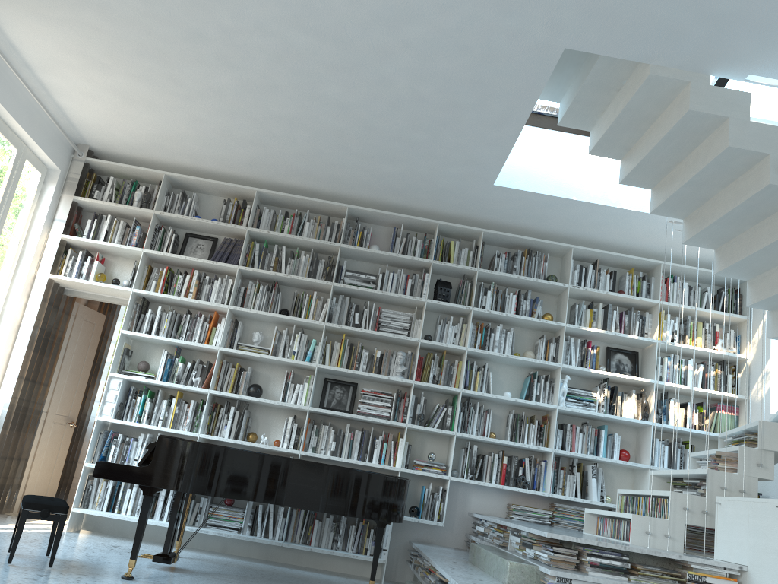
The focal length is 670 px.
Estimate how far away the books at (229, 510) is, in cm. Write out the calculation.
Edge pixels: (210, 509), (244, 511)
Actual span ≈ 28.6 cm
Span in the image = √((244 - 210)² + (511 - 509)²) = 34 px
Depth = focal length × actual span / span in the image = 670 × 28.6 / 34 = 563.6 cm
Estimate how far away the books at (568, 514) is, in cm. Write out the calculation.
Edge pixels: (552, 514), (584, 516)
Actual span ≈ 27.3 cm
Span in the image = √((584 - 552)² + (516 - 514)²) = 32 px
Depth = focal length × actual span / span in the image = 670 × 27.3 / 32 = 571.6 cm
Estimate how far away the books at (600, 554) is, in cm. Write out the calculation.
Edge pixels: (578, 551), (628, 556)
Actual span ≈ 27.6 cm
Span in the image = √((628 - 578)² + (556 - 551)²) = 50 px
Depth = focal length × actual span / span in the image = 670 × 27.6 / 50 = 369.8 cm
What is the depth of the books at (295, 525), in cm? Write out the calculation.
Edge pixels: (297, 509), (293, 542)
Actual span ≈ 27.6 cm
Span in the image = √((297 - 293)² + (542 - 509)²) = 33 px
Depth = focal length × actual span / span in the image = 670 × 27.6 / 33 = 560.4 cm
